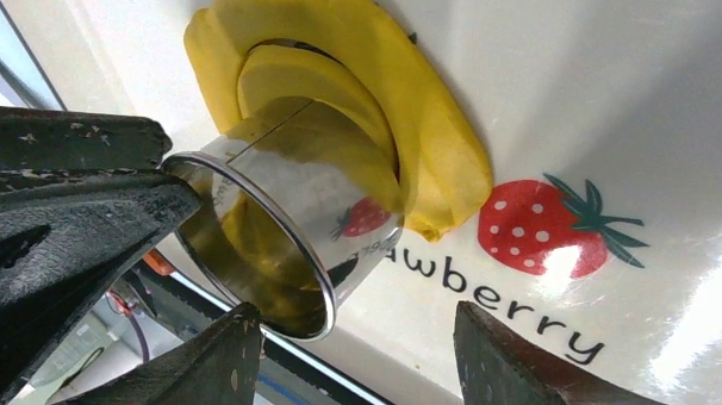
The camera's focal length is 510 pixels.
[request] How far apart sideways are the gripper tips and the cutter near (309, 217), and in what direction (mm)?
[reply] Maybe 11 mm to the left.
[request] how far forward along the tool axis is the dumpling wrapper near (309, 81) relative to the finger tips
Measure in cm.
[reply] It's 3 cm.
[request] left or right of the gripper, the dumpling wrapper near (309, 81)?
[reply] That's left.
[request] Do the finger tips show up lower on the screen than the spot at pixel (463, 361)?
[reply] No.
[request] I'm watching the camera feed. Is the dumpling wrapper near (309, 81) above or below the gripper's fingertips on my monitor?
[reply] The dumpling wrapper near (309, 81) appears above the gripper's fingertips in the photo.
